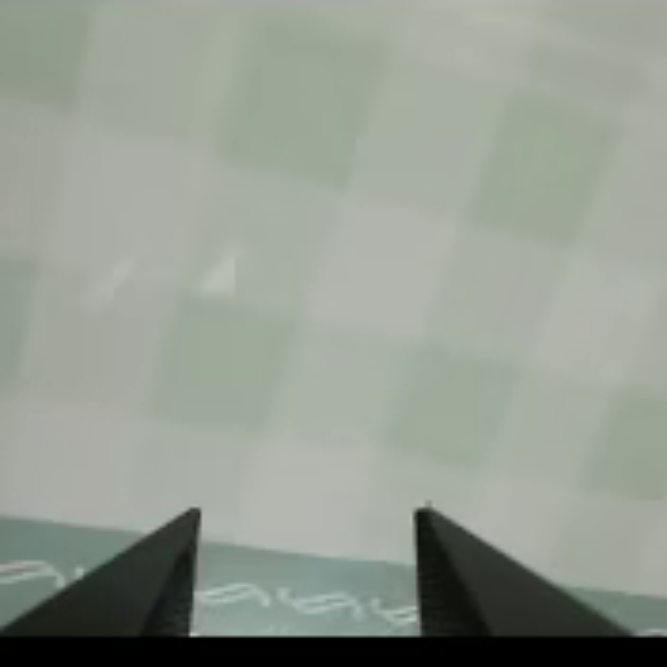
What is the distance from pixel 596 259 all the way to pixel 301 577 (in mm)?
149

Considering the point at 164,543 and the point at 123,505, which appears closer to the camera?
the point at 164,543

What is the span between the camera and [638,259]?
29.8 centimetres

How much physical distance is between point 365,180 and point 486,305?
6.1cm

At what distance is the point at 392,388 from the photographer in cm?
28.9

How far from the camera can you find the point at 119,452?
0.271 metres

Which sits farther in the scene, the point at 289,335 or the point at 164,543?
the point at 289,335

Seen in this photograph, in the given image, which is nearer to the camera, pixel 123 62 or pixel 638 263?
pixel 123 62

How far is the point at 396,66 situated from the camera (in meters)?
0.252

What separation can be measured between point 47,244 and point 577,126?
0.164 m

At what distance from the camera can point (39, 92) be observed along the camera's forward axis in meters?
0.229

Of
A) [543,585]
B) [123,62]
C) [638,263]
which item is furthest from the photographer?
[638,263]

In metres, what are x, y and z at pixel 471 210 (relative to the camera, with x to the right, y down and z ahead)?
(0.043, -0.038, 0.275)

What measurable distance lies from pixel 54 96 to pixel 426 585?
15.6cm

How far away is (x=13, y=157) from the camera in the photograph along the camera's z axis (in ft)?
0.765

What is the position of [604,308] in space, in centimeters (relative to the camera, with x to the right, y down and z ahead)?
(9.2, -0.8, 30.1)

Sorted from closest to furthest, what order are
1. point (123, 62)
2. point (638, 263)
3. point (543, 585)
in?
1. point (543, 585)
2. point (123, 62)
3. point (638, 263)

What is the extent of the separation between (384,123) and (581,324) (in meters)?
0.101

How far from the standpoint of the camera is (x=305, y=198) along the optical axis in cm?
25.9

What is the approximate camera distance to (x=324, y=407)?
0.285 m

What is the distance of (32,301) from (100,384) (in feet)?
0.107

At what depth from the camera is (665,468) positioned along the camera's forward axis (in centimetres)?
33.2

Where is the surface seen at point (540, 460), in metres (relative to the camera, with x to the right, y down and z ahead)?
(0.075, 0.046, 0.316)
